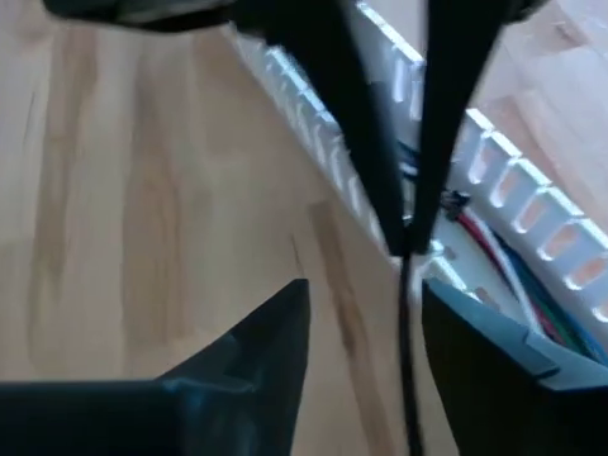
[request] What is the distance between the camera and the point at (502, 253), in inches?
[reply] Roughly 6.5 in.
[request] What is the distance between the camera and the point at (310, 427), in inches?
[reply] Roughly 5.9 in.
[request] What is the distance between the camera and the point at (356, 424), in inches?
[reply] Roughly 5.9 in.
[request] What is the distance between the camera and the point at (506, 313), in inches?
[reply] Roughly 6.1 in.
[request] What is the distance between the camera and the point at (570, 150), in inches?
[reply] Roughly 7.3 in.
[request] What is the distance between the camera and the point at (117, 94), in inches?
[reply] Roughly 9.6 in.
